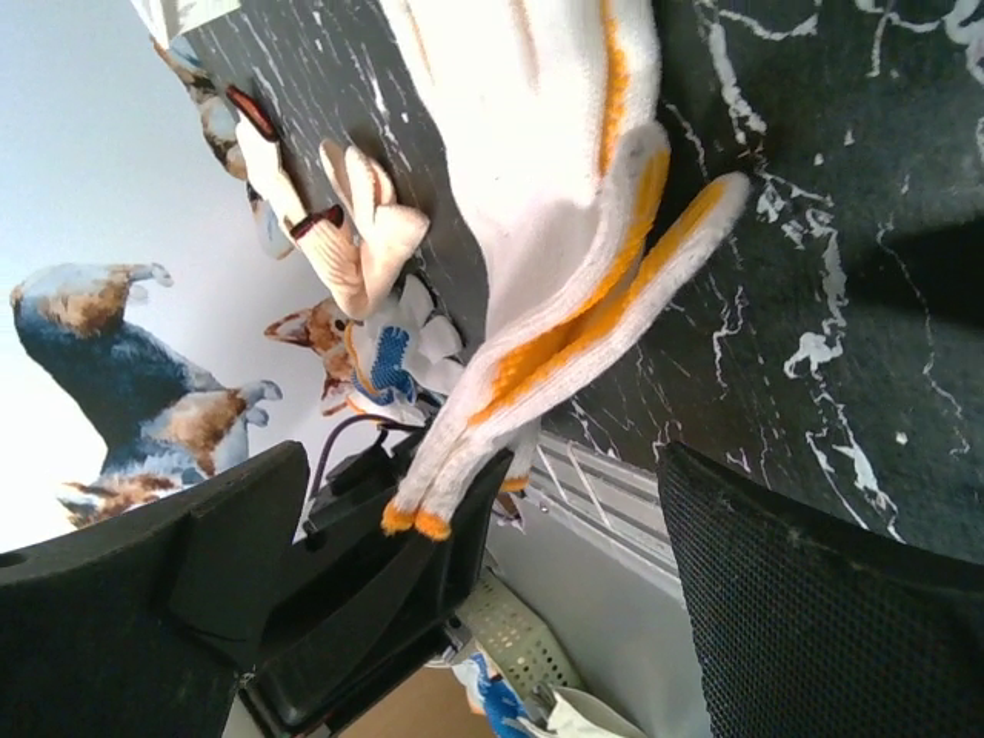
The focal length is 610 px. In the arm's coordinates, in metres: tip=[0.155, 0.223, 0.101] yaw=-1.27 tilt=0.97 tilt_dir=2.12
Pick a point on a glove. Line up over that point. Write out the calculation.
Glove: pixel (538, 91)
Spot straight below the gripper: (614, 367)
Offset right in the picture ≈ -0.067 m
Offset up in the picture ≈ 0.034 m
Picture right, in the arm's axes = (cos(yaw), sin(yaw)) = (cos(-1.27), sin(-1.27)) = (0.296, -0.955)
Picture up, in the arm's axes = (-sin(yaw), cos(yaw)) = (0.955, 0.296)
Move = offset right × picture right + offset up × picture up = -0.067 × (0.296, -0.955) + 0.034 × (0.955, 0.296) = (0.013, 0.074) m
Target = tip + move = (0.155, 0.223) + (0.013, 0.074) = (0.168, 0.297) m
Length of the move = √(0.013² + 0.074²) = 0.075 m
Lined up before the move (within 0.02 m)? 0.075 ≥ 0.02, so no
